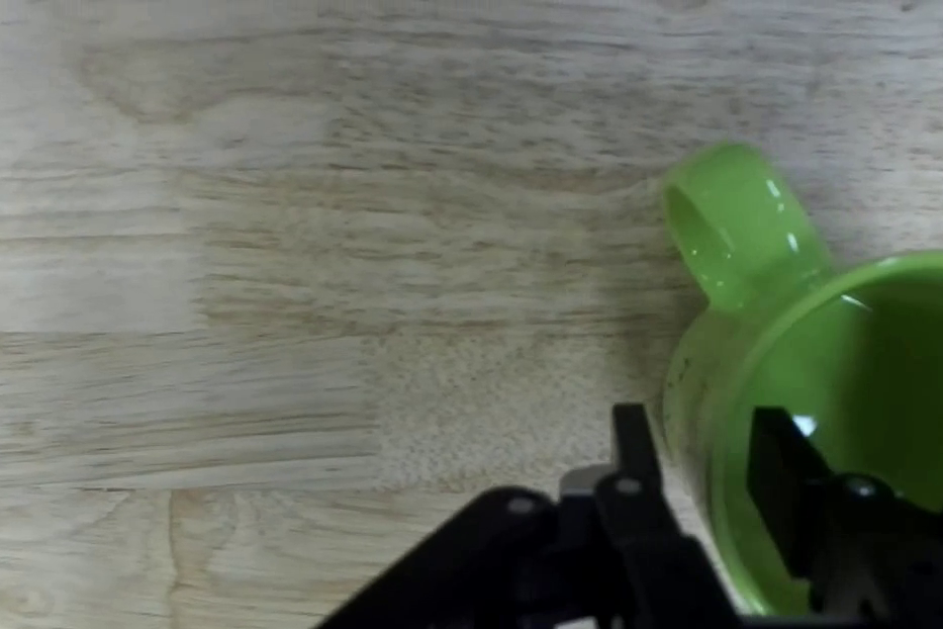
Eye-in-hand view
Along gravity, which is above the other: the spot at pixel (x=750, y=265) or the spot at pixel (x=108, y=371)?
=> The spot at pixel (x=750, y=265)
